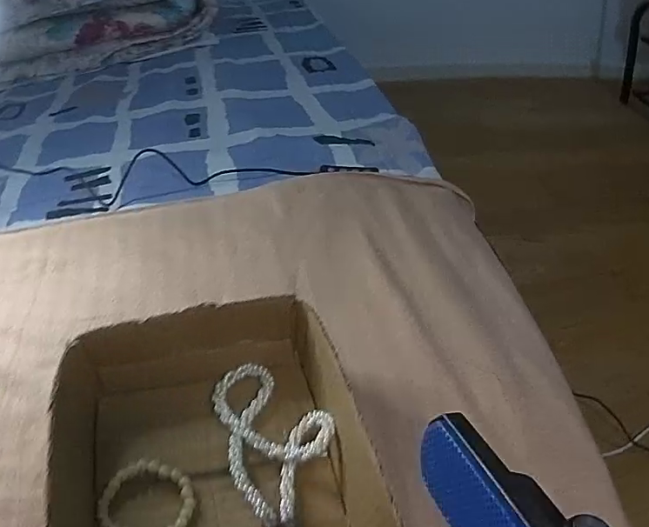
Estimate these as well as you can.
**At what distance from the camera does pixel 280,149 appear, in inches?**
26.4

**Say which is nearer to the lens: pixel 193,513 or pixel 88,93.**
pixel 193,513

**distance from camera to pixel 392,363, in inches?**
15.7

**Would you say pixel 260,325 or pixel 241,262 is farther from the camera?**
pixel 241,262

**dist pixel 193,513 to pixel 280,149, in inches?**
18.9

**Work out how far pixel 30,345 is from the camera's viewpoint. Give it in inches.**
15.8

